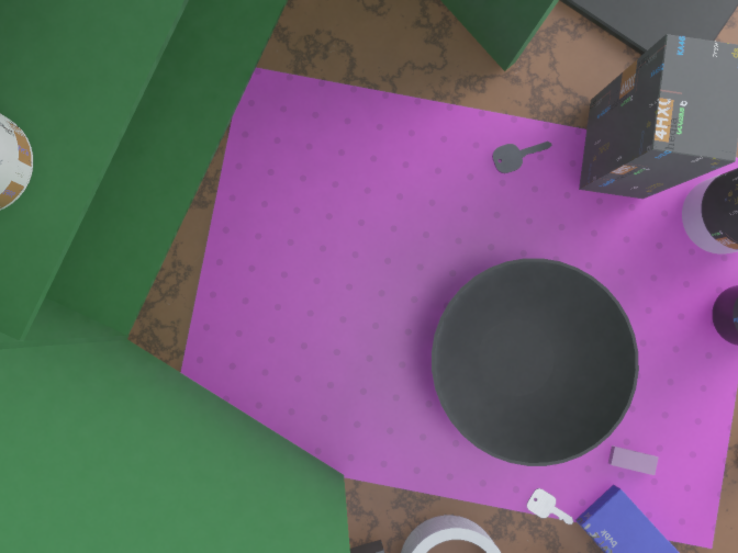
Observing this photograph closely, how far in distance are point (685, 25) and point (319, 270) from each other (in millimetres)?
436

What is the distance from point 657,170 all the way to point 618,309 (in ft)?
0.411

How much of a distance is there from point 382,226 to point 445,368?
0.151 metres

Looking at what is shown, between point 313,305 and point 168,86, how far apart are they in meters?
0.260

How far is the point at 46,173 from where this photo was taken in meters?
0.489

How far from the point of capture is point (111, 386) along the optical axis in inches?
20.80

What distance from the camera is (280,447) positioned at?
0.687 metres

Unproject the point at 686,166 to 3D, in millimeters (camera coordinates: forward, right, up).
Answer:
(634, 255, 89)

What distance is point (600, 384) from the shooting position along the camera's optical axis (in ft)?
2.397

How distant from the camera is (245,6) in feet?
2.506

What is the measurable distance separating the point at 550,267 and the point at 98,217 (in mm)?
432

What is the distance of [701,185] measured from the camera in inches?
30.00

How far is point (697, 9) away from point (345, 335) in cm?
47.5

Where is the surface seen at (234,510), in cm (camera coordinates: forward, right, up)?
(42.9, -7.5, -13.1)

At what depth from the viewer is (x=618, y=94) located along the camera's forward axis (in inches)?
27.45

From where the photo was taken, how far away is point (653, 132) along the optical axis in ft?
1.975

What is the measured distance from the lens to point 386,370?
75.6cm

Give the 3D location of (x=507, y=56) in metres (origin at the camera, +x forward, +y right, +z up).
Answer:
(0.746, 0.132, 0.210)
